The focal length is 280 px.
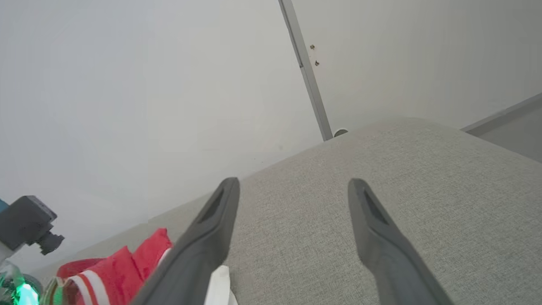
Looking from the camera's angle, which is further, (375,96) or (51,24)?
(375,96)

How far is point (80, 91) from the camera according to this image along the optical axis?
483 millimetres

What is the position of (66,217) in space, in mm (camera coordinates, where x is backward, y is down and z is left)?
(-573, 128, 407)

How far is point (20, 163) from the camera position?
0.511 meters

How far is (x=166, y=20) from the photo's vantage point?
1.528 ft

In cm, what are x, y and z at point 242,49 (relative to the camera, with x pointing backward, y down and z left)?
(-50.8, -19.1, 5.3)

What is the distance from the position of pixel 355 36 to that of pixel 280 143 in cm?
27.8

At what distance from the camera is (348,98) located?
2.010 ft

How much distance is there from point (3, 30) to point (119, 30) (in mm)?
170

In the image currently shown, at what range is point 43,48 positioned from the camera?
0.448 meters

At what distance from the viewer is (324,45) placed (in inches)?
21.82

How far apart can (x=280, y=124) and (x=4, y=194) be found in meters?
0.533

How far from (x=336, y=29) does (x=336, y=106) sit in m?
0.165

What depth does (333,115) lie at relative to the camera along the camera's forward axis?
622 mm

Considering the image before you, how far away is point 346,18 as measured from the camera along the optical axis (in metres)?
0.538

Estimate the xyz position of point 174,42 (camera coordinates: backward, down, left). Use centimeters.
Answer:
(-48.1, -19.1, 16.8)

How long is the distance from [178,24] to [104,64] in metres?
0.143

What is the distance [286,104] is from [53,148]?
0.436 m

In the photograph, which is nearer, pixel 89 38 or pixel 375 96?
pixel 89 38

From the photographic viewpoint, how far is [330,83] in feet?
1.936
